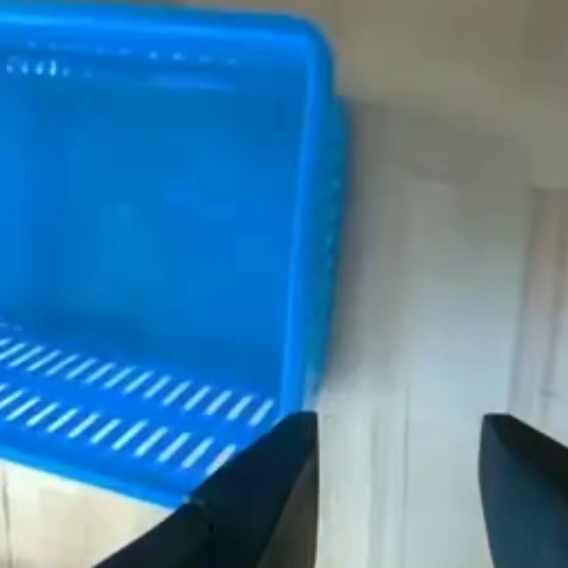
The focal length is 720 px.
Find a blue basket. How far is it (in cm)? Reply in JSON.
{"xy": [67, 160], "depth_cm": 22.9}
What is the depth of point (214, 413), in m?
0.217
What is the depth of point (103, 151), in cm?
22.4
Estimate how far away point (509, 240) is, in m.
0.194
